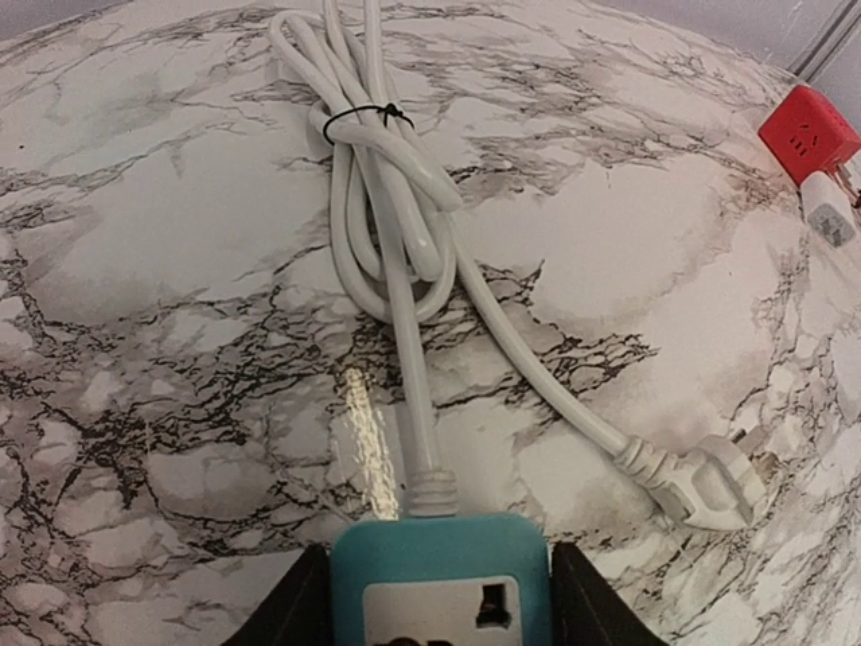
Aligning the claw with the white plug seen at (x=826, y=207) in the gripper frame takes 26.6 centimetres to the right and 7.1 centimetres up.
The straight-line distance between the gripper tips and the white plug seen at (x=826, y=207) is 32.8 centimetres.
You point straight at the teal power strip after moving 0.1 centimetres to the left and 0.7 centimetres up.
